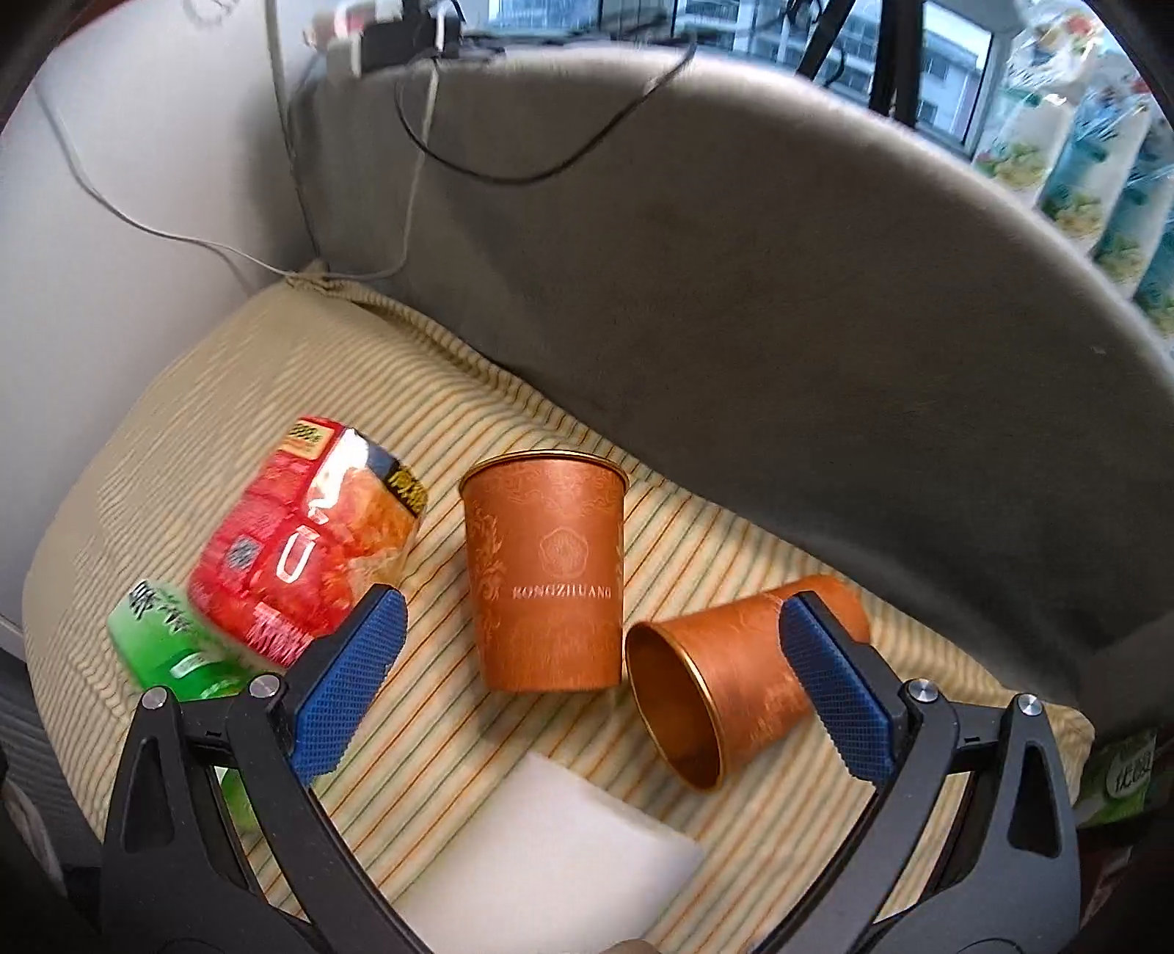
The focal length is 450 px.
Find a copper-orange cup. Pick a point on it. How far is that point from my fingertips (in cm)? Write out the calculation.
Where the fingertips would meet: pixel (593, 589), depth ≈ 12.9 cm
Copper-orange cup: pixel (544, 514), depth ≈ 15.5 cm
Forward = object depth − fingertip depth = 15.5 − 12.9 = 2.6 cm
Right of the fingertips ≈ -1.7 cm
Down from the fingertips ≈ -1.9 cm
Distance = √(forward² + right² + down²) = √(2.6² + (-1.7)² + (-1.9)²) = 3.6 cm
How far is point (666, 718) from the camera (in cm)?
16.3
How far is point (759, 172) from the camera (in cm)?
14.7
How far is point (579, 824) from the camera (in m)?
0.093
